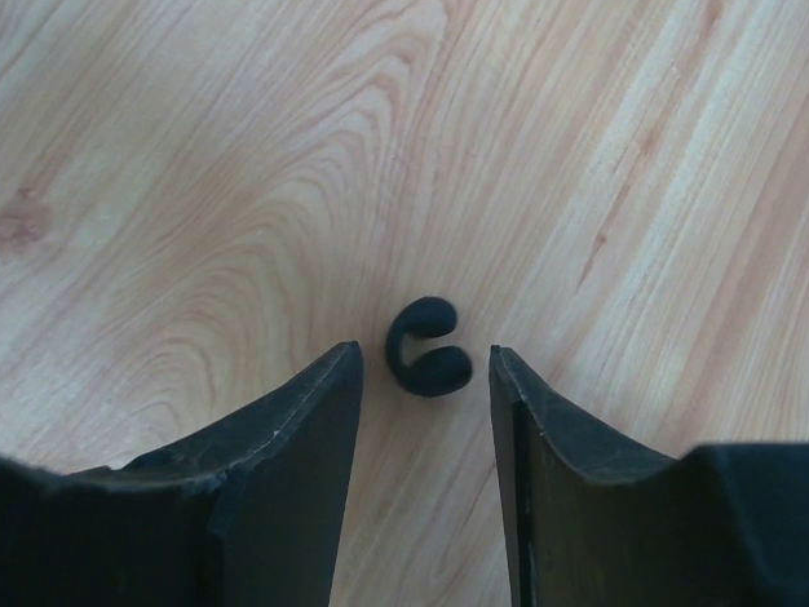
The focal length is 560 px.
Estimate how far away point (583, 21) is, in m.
0.177
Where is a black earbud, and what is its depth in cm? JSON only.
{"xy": [438, 373], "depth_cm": 15.7}
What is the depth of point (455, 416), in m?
0.163
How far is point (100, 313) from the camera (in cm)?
13.5
